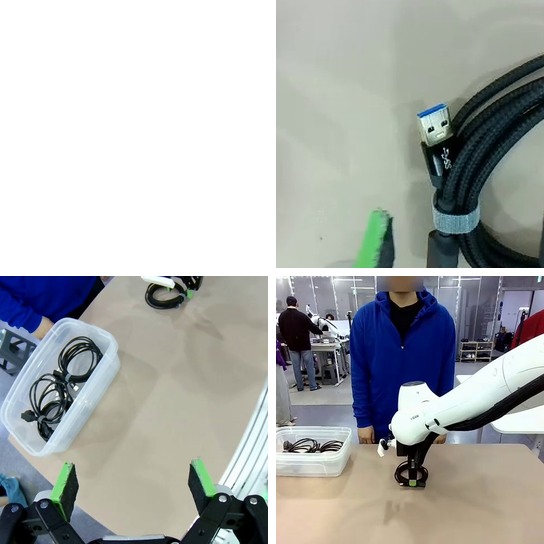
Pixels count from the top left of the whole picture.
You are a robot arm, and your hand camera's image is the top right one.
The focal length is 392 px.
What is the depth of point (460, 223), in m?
0.16
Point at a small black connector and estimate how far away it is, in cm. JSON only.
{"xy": [439, 260], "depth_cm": 16.9}
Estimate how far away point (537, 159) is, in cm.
17.1
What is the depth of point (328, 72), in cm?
15.5
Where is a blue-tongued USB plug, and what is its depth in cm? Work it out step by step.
Position in the image: (438, 124)
Opposite edges: (423, 150), (456, 143)
Size in pixels = √((456 − 423)² + (150 − 143)²) = 34 px
Real size ≈ 1.3 cm
Distance from the camera = focal length × real size ÷ size in pixels = 392 × 1.3 ÷ 34 = 15.0 cm
